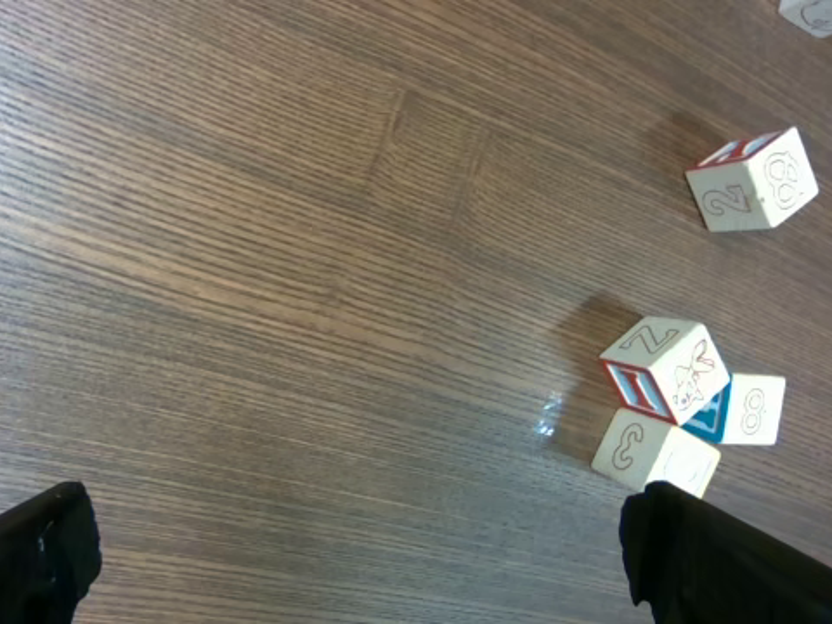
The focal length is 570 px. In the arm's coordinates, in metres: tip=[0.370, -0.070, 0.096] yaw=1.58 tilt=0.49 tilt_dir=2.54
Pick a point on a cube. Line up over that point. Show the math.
Cube: pixel (650, 451)
Where the gripper would land: (277, 391)
Gap right in the image ≈ 0.142 m
Gap up in the image ≈ -0.027 m
Image right, in the arm's axes = (cos(yaw), sin(yaw)) = (cos(1.58), sin(1.58)) = (-0.009, 1.000)
Image up, in the arm's axes = (-sin(yaw), cos(yaw)) = (-1.000, -0.009)
Move = gap right × image right + gap up × image up = 0.142 × (-0.009, 1.000) + (-0.027) × (-1.000, -0.009) = (0.026, 0.142) m
Target = tip + move = (0.370, -0.070) + (0.026, 0.142) = (0.396, 0.072) m
Distance to move = √(0.026² + 0.142²) = 0.144 m
Lined up before moving (within 0.02 m)? 0.144 ≥ 0.02, so no
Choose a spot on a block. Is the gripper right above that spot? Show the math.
Block: pixel (754, 182)
Where the gripper would land: (277, 391)
Gap right in the image ≈ 0.180 m
Gap up in the image ≈ 0.077 m
Image right, in the arm's axes = (cos(yaw), sin(yaw)) = (cos(1.58), sin(1.58)) = (-0.009, 1.000)
Image up, in the arm's axes = (-sin(yaw), cos(yaw)) = (-1.000, -0.009)
Move = gap right × image right + gap up × image up = 0.180 × (-0.009, 1.000) + 0.077 × (-1.000, -0.009) = (-0.079, 0.179) m
Target = tip + move = (0.370, -0.070) + (-0.079, 0.179) = (0.291, 0.109) m
Distance to move = √((-0.079)² + 0.179²) = 0.196 m
Lined up (within 0.02 m)? 0.196 ≥ 0.02, so no
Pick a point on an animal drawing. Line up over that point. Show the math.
Animal drawing: pixel (701, 364)
Where the gripper would land: (277, 391)
Gap right in the image ≈ 0.158 m
Gap up in the image ≈ 0.008 m
Image right, in the arm's axes = (cos(yaw), sin(yaw)) = (cos(1.58), sin(1.58)) = (-0.009, 1.000)
Image up, in the arm's axes = (-sin(yaw), cos(yaw)) = (-1.000, -0.009)
Move = gap right × image right + gap up × image up = 0.158 × (-0.009, 1.000) + 0.008 × (-1.000, -0.009) = (-0.009, 0.158) m
Target = tip + move = (0.370, -0.070) + (-0.009, 0.158) = (0.361, 0.088) m
Distance to move = √((-0.009)² + 0.158²) = 0.158 m
Lined up before moving (within 0.02 m)? 0.158 ≥ 0.02, so no
